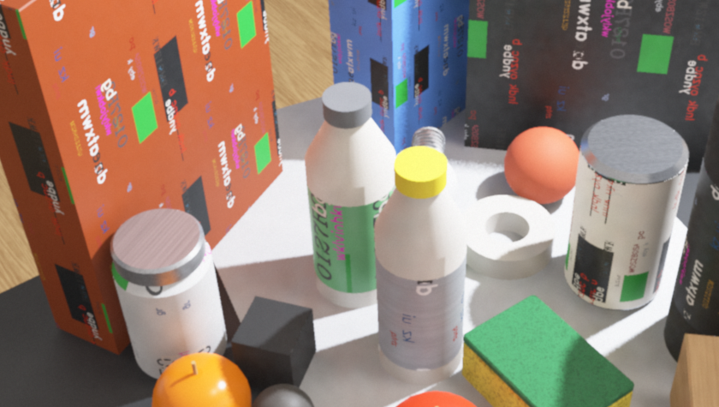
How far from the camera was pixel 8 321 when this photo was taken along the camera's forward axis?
75.2 centimetres

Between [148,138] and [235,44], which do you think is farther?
[235,44]

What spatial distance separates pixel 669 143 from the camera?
0.676 metres

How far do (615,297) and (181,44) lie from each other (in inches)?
12.94

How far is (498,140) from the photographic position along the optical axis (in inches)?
33.81

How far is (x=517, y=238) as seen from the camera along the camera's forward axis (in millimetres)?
792

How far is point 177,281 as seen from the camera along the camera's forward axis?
0.646 metres

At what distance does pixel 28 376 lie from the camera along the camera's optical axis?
0.716m

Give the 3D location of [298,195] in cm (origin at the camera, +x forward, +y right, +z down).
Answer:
(83.6, -4.7, -0.6)

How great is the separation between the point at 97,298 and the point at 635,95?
0.413 meters

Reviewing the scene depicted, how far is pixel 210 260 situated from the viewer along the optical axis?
668mm

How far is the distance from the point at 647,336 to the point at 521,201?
136mm

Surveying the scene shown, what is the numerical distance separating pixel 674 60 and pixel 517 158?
0.131 m

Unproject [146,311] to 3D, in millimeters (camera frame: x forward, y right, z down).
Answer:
(657, -129, 65)

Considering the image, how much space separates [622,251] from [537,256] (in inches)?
2.92

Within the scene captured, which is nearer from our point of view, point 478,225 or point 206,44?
point 206,44

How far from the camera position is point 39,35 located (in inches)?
22.14

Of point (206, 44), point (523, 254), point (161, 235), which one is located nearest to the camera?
point (161, 235)

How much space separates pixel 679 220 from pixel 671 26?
14.3 centimetres

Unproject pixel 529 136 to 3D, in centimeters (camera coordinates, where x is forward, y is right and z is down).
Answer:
(79.2, 12.4, -4.9)

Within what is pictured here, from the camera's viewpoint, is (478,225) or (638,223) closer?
(638,223)

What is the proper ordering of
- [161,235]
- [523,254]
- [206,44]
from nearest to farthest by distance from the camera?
[161,235]
[206,44]
[523,254]

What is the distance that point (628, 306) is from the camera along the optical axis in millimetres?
730
